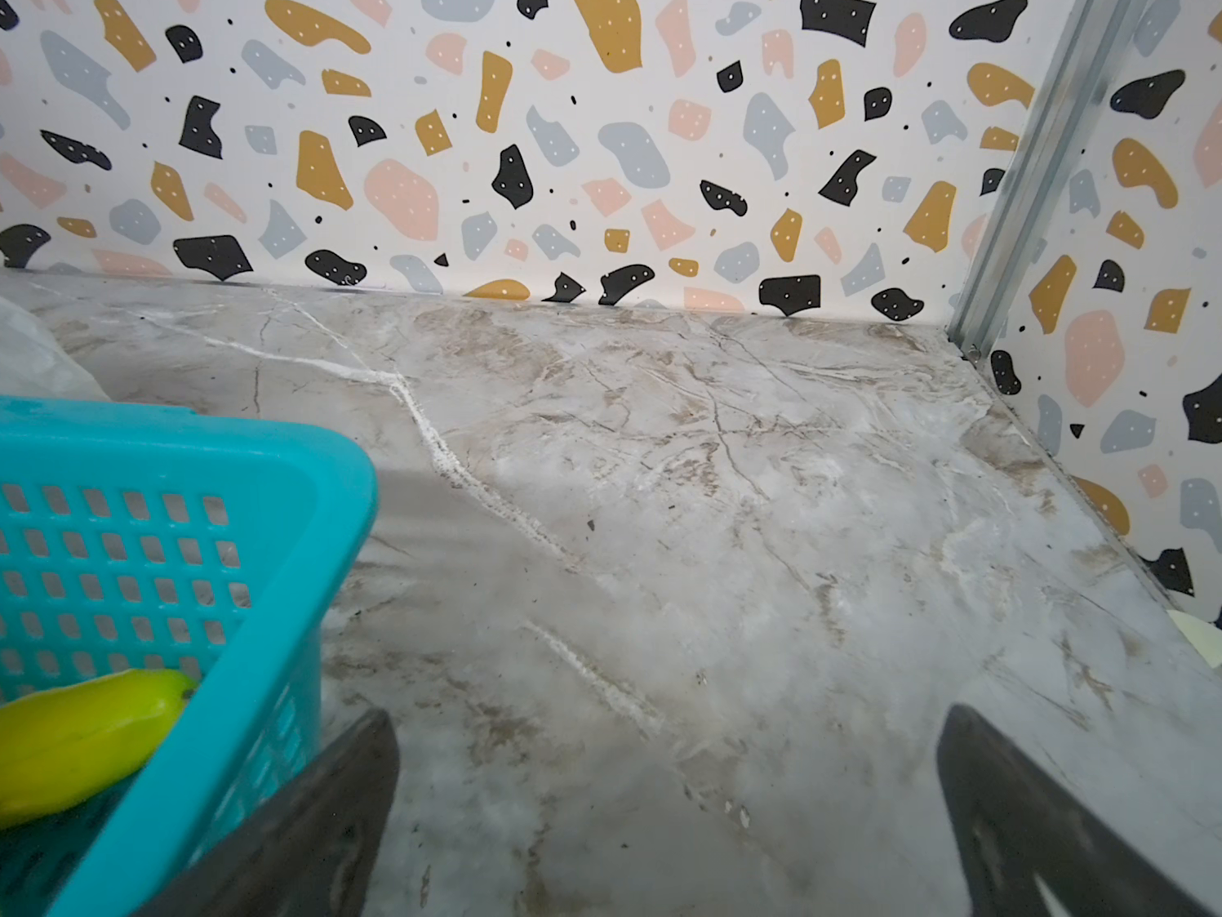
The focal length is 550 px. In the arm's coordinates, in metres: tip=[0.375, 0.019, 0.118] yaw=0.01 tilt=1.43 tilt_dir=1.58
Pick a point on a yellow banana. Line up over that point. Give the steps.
Yellow banana: at (42, 752)
Going straight down, the gripper lands: below the picture
Gap right in the picture ≈ -0.164 m
Gap up in the picture ≈ 0.026 m
Picture right, in the arm's axes = (cos(yaw), sin(yaw)) = (cos(0.01), sin(0.01)) = (1.000, 0.010)
Picture up, in the arm's axes = (-sin(yaw), cos(yaw)) = (-0.010, 1.000)
Move = gap right × picture right + gap up × picture up = -0.164 × (1.000, 0.010) + 0.026 × (-0.010, 1.000) = (-0.164, 0.024) m
New position = tip + move = (0.375, 0.019) + (-0.164, 0.024) = (0.211, 0.043) m
Distance to move = √((-0.164)² + 0.024²) = 0.166 m
Lined up before moving (within 0.02 m)? 0.166 ≥ 0.02, so no
